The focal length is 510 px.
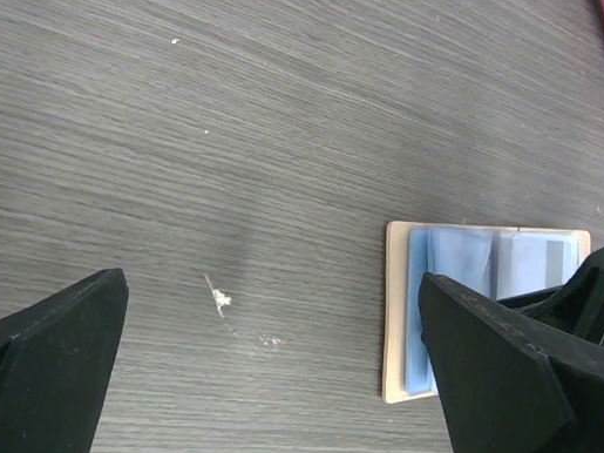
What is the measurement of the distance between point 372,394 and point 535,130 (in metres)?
0.21

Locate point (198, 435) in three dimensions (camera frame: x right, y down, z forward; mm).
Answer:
(-51, 103, 246)

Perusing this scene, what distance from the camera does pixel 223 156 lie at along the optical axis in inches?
9.94

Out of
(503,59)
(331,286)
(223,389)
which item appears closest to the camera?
(223,389)

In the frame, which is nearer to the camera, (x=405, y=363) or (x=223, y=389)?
(x=223, y=389)

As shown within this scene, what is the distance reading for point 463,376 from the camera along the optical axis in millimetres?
118

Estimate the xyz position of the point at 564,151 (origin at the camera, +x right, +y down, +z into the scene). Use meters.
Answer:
(0.189, -0.054, 0.371)

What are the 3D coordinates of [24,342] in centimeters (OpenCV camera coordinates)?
(-5.1, 2.1, 9.0)

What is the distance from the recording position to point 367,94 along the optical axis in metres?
0.29

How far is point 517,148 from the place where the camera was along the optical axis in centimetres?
34.9

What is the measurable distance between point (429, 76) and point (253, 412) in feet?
0.72

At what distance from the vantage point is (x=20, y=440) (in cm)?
8.8

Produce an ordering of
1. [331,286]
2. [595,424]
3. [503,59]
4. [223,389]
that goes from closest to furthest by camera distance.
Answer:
[595,424] → [223,389] → [331,286] → [503,59]

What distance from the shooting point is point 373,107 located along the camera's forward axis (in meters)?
0.29

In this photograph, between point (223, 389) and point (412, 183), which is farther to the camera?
point (412, 183)

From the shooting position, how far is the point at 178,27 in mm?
242

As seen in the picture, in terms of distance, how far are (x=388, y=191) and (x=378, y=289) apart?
57 mm

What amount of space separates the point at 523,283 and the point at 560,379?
0.928 feet

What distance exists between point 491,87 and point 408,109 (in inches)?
2.86

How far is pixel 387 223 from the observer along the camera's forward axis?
11.74 inches

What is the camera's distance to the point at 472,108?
13.00 inches

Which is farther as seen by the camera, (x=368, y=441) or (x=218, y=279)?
(x=368, y=441)

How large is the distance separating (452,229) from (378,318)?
7.5 cm
